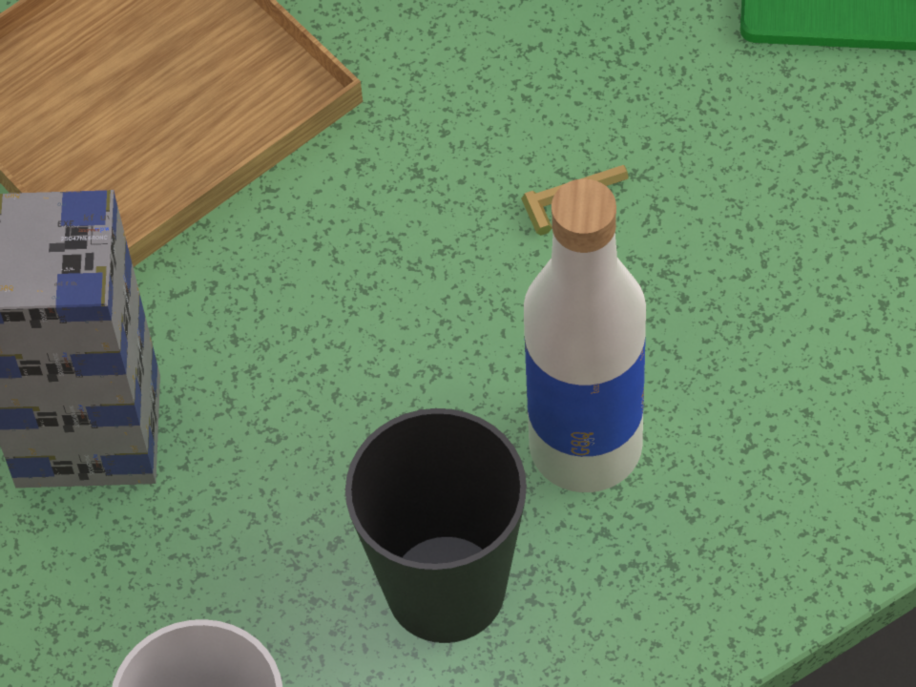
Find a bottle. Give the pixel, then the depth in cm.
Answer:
(585, 348), 147.8 cm

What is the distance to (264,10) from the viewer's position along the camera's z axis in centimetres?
176.4

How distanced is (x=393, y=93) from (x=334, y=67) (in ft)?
0.121

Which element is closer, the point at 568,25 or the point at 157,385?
the point at 157,385

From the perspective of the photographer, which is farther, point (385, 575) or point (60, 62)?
point (60, 62)

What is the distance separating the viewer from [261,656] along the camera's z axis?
1479mm

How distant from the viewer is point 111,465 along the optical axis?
1595mm

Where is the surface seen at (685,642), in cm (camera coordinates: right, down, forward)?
(11.6, 15.2, 155.7)

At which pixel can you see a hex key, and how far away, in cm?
(545, 197), 168.6 cm

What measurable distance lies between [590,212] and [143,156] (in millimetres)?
386

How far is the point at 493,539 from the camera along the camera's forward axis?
5.132 ft

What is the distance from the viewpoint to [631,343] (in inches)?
58.55

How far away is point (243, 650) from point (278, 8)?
0.422 m

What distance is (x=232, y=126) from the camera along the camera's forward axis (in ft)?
5.656

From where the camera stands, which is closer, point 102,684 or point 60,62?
point 102,684

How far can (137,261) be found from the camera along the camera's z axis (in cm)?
168.3

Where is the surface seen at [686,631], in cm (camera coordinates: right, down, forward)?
(11.7, 14.7, 156.0)

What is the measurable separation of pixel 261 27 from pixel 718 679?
47.8cm

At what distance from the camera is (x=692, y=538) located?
5.205 ft
